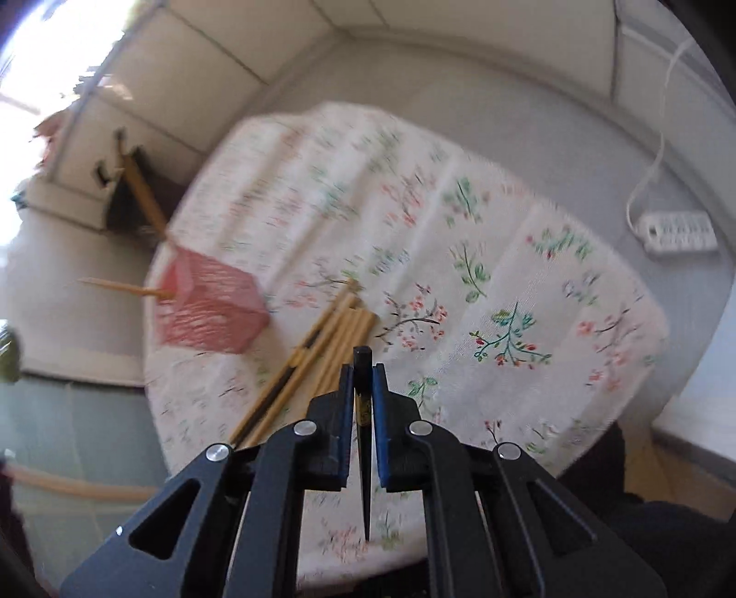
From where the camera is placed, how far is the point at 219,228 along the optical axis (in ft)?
1.172

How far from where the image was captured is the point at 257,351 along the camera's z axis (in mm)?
278

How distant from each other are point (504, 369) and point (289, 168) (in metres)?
0.323

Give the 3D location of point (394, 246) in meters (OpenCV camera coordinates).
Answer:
(0.025, -0.046, 0.226)

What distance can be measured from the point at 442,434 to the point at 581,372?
135 mm

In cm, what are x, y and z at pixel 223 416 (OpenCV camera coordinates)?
(-16.7, 13.5, 29.0)

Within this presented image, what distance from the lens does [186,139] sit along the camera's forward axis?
2.779ft

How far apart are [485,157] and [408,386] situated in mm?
491

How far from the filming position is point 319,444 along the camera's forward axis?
0.075 m

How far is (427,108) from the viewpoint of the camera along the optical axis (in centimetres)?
56.0

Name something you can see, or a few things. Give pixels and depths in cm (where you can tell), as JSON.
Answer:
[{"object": "cloth", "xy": [529, 285], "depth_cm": 16.9}, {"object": "pink holder", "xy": [207, 308], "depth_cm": 22.1}, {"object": "white power strip", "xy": [679, 232]}, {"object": "black chopstick", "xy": [365, 442]}]

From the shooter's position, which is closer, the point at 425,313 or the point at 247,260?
the point at 425,313

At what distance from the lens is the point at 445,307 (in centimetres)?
19.7

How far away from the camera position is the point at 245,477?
0.207ft

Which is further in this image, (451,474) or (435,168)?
(435,168)

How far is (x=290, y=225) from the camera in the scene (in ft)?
0.956

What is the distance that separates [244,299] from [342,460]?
0.222 meters

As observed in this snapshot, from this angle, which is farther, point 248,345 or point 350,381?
point 248,345
